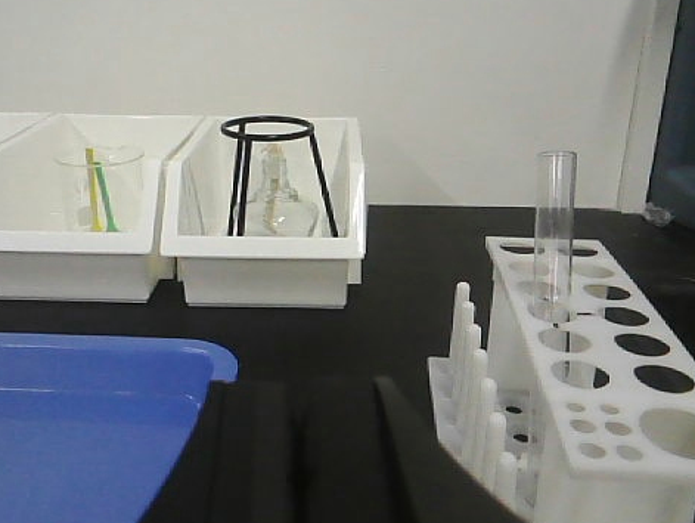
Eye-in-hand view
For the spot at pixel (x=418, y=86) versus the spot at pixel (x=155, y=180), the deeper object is the spot at pixel (x=418, y=86).
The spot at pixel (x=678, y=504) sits 29.7 centimeters from the camera.
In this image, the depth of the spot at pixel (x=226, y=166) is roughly 70.2 centimeters.
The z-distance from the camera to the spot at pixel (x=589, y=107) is 79.2 centimeters.
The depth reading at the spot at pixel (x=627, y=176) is 81.2 centimeters.
